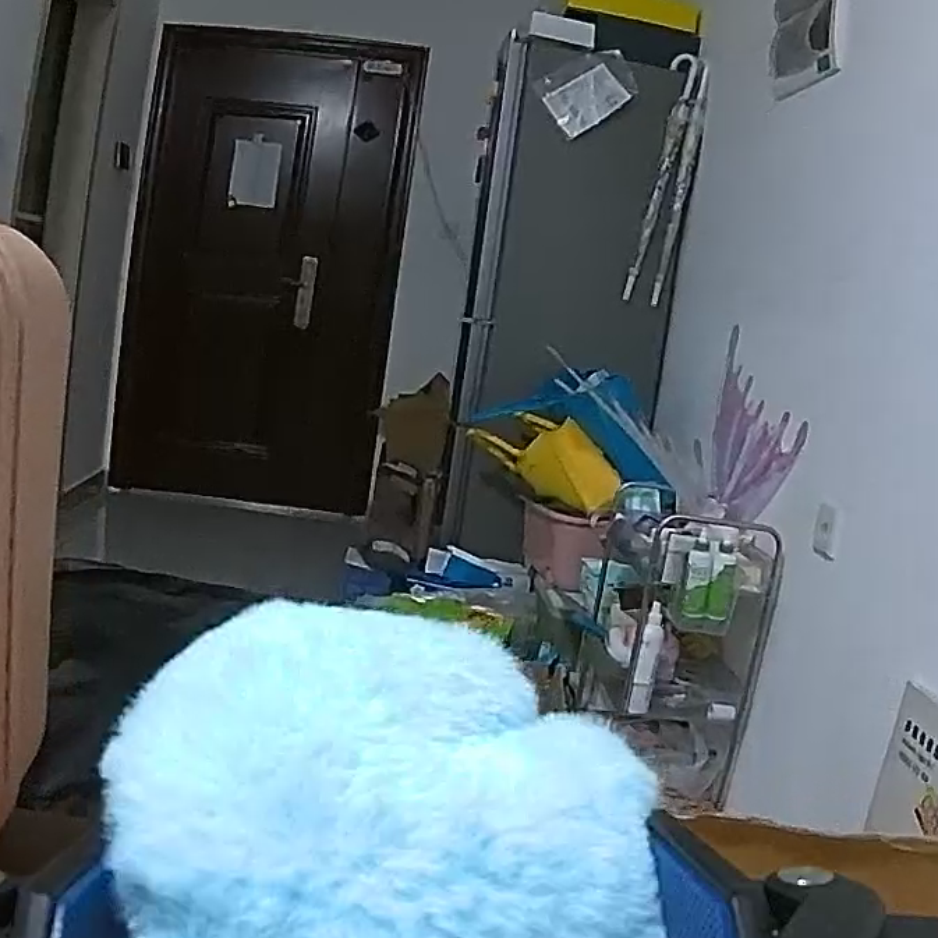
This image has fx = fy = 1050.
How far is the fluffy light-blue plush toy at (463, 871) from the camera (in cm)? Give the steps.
True span ≈ 6.9 cm
Edge pixels: (104, 844), (657, 886)
Apparent span = √((657 - 104)² + (886 - 844)²) = 555 px
Distance from the camera = focal length · true span / apparent span = 1050 · 6.9 / 555 = 13.1 cm
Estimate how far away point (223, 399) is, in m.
4.614
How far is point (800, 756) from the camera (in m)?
1.672
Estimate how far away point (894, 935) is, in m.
0.094
